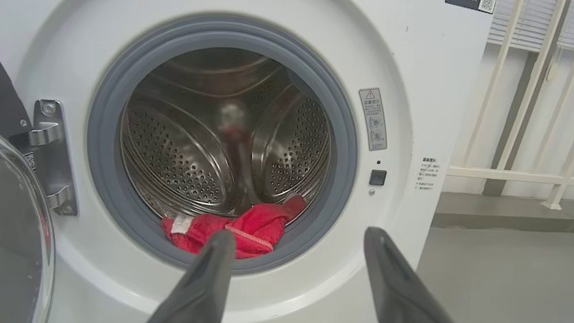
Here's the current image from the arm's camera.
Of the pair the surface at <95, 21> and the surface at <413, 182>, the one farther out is the surface at <413, 182>.
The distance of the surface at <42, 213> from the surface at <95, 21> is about 21 cm.
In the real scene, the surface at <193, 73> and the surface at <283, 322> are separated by 51 cm, point to point.
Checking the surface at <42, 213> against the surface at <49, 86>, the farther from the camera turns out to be the surface at <49, 86>.
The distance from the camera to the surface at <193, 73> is 70 cm.
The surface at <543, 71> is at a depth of 141 cm.
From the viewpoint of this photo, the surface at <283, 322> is 51 cm away.
